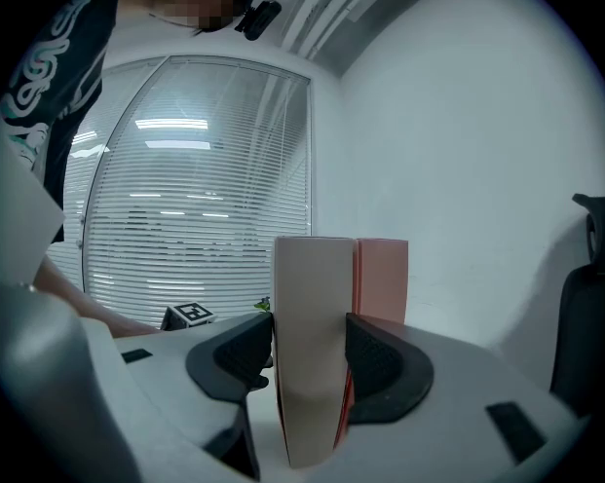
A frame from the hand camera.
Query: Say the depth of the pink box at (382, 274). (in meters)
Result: 0.122m.
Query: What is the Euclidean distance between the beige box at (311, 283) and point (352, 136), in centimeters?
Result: 108.2cm.
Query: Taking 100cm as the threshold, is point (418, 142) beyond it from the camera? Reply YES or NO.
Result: NO.
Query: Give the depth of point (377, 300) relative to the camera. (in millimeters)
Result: 126mm.
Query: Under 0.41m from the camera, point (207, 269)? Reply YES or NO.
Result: NO.
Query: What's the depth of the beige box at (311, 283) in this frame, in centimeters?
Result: 9.9cm.
